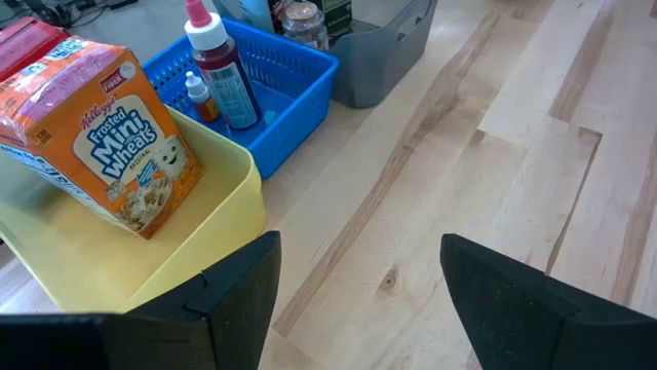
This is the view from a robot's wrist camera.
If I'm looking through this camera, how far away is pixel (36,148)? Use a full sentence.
From the viewpoint of this photo, pixel (36,148) is 163 millimeters away.
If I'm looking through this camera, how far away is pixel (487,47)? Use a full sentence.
From the viewpoint of this photo, pixel (487,47) is 340 millimeters away.
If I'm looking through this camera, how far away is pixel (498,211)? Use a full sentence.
From the viewpoint of this photo, pixel (498,211) is 241 millimeters away.
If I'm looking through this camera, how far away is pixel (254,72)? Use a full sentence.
From the viewpoint of this photo, pixel (254,72) is 335 millimeters away.
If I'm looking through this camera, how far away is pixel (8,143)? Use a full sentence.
From the viewpoint of this photo, pixel (8,143) is 168 millimeters away.
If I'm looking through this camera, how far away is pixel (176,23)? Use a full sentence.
From the viewpoint of this photo, pixel (176,23) is 2008 millimeters away.
